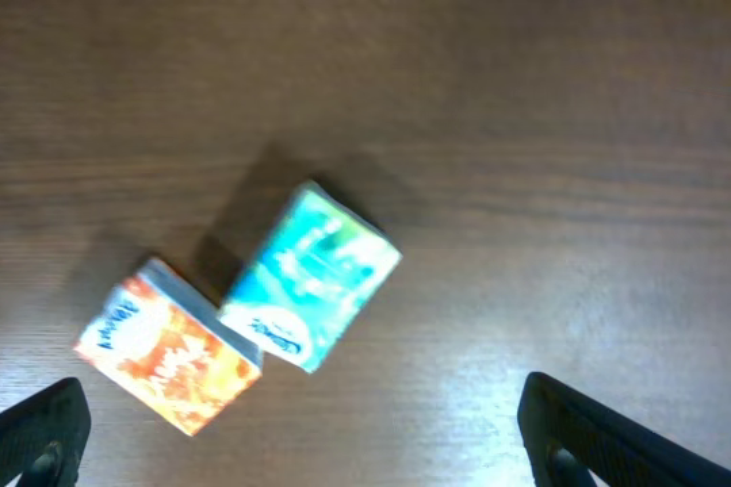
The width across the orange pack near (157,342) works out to 7.4 centimeters.
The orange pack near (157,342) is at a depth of 20.0 centimeters.
